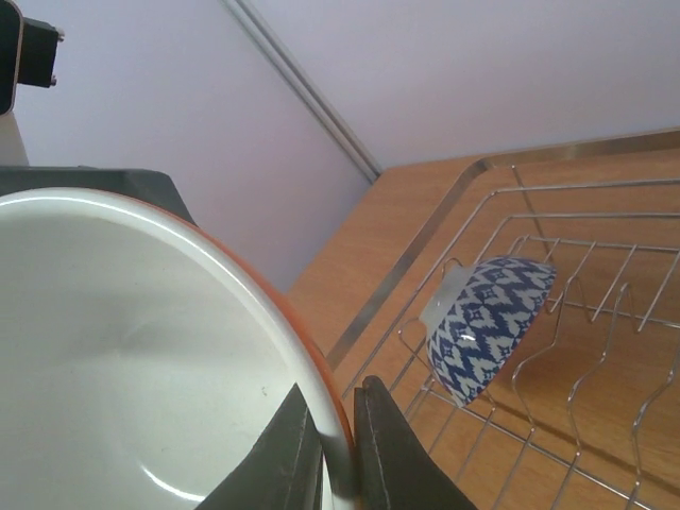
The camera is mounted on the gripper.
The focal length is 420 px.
Operator: does the camera sit more than 40 cm from the surface at <489, 400>
Format: JSON
Robot: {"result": false}
Operator: I want to know how far the surface at <437, 31> is from the camera. (Unit: centimetres) No need to be exact. Format: JSON
Robot: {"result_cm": 48}
Operator: Would you say the surface at <19, 235> or the surface at <597, 444> is farther from the camera? Format: JSON
Robot: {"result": "surface at <597, 444>"}
Operator: Pick the farther one: the surface at <361, 15> or the surface at <213, 386>. Format: JSON
Robot: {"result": "surface at <361, 15>"}
